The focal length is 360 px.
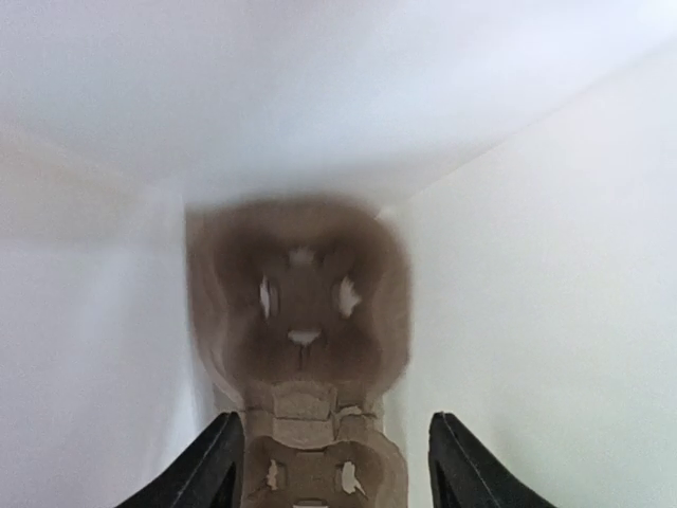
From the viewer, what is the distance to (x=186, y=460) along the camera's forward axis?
0.214 ft

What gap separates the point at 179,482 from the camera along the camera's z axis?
0.189 feet

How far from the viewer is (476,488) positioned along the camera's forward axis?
0.06 meters

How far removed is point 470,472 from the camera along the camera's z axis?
0.207ft

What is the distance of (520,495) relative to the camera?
52mm
